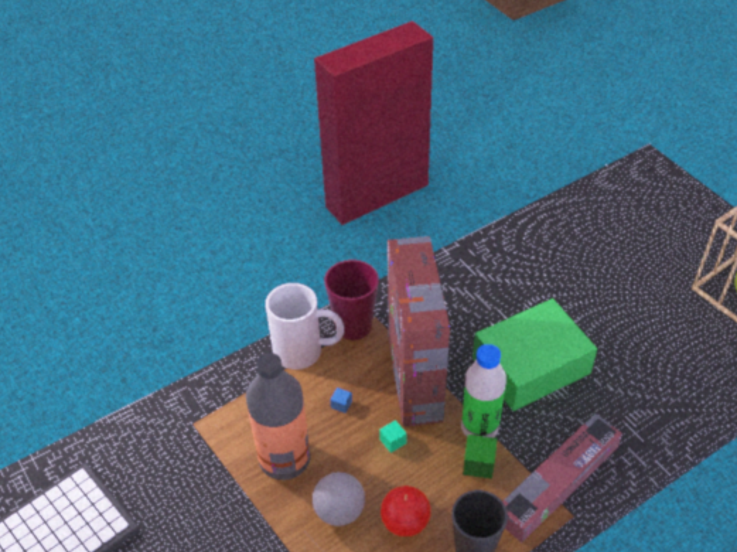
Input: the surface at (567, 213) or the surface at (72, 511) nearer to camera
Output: the surface at (72, 511)
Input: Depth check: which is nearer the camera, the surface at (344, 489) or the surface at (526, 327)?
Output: the surface at (344, 489)
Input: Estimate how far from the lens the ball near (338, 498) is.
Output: 115.3 cm
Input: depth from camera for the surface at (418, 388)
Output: 123.1 cm
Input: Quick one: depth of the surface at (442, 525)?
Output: 119.2 cm
